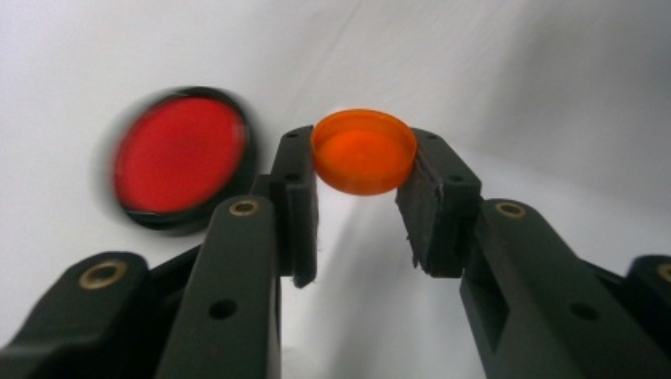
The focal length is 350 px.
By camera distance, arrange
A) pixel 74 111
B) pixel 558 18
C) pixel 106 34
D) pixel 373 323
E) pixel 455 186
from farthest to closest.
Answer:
pixel 106 34
pixel 74 111
pixel 558 18
pixel 373 323
pixel 455 186

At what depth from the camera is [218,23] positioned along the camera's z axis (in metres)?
0.196

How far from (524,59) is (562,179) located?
59 millimetres

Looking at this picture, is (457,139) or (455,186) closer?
(455,186)

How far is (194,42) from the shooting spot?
0.632 feet

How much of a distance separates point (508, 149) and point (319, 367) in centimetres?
10.8

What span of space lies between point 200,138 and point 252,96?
0.117 ft

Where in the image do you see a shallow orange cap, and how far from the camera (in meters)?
(364, 151), 0.085 meters

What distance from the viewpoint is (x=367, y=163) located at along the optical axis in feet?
0.269

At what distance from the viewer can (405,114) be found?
0.152 meters

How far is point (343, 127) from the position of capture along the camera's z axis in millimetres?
89

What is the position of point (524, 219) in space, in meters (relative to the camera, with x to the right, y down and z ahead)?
(0.039, 0.006, 0.072)

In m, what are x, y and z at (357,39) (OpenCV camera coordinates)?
(0.011, -0.075, 0.174)

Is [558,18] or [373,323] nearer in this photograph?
[373,323]

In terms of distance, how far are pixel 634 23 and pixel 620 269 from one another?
0.113 meters

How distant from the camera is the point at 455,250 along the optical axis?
0.272 feet

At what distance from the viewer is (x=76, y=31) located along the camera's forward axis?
215mm

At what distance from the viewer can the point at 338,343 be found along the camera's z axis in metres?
0.118
